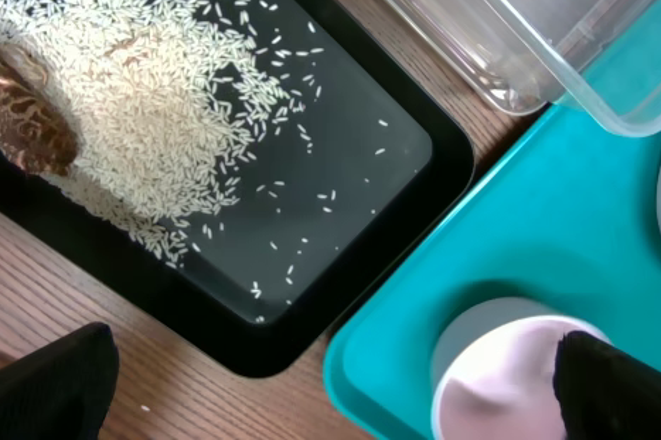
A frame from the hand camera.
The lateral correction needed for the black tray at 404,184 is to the right.
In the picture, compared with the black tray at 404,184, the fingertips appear lower.
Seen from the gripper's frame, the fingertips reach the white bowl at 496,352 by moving 10.6 centimeters to the right, 16.2 centimeters down and 15.5 centimeters forward.
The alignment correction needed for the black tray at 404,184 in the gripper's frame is 4.1 centimeters to the right and 5.2 centimeters down.
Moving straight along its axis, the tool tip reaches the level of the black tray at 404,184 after 18.5 centimeters.
